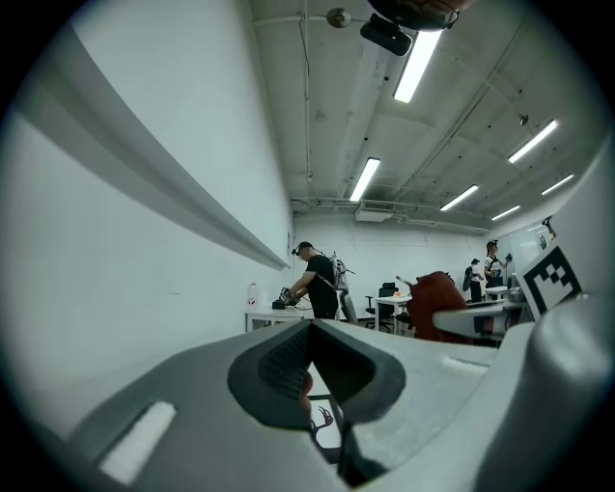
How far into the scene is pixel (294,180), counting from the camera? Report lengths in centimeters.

Approx. 286.5 centimeters.

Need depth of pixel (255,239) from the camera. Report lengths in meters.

Approx. 1.364 meters.

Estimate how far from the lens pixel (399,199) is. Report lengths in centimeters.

Approx. 365.9 centimeters.

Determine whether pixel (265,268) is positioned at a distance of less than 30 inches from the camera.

No.

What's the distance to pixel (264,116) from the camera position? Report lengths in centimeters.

Approx. 127.6 centimeters.

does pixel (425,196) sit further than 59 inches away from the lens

Yes.

